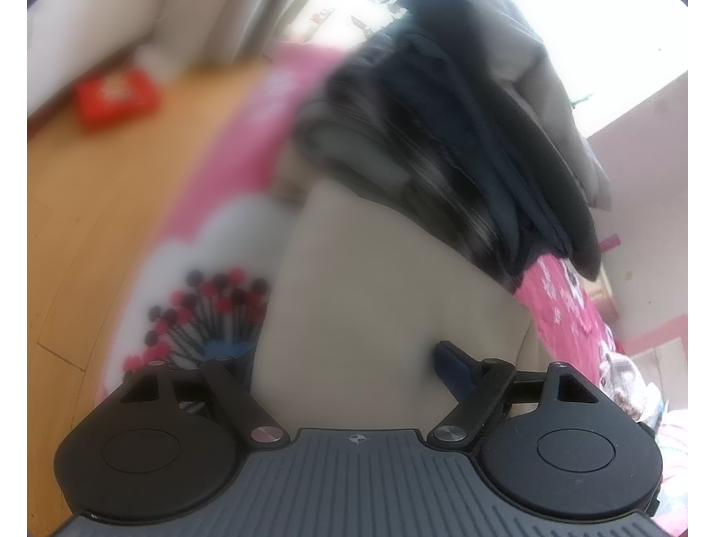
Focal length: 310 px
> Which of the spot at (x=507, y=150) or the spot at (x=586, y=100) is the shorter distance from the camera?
The spot at (x=507, y=150)
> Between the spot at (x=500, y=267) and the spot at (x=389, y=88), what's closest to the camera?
The spot at (x=389, y=88)
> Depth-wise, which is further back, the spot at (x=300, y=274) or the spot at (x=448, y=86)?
The spot at (x=448, y=86)
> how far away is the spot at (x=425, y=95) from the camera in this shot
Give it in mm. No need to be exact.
~159 mm
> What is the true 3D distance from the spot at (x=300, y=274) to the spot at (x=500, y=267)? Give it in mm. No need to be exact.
~186 mm
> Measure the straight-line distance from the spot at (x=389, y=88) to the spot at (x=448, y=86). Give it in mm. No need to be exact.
~37 mm
